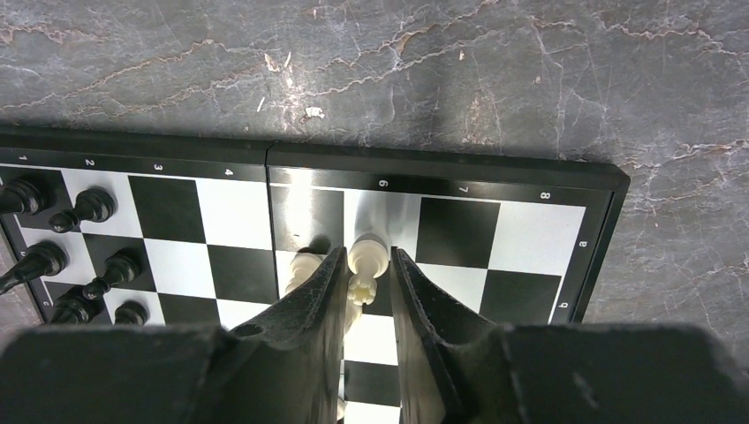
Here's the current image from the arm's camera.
**Question:** If the hand keeps moving straight where it points, how far until the fingertips are level with the board at (500, 223)?
**Answer:** ~13 millimetres

**Question:** I need to line up with the board at (500, 223). How far sideways?
**Answer:** Right by 54 millimetres

**Question:** For this image, determine the depth of the cream-white pawn at (367, 258).
**Answer:** ~156 millimetres

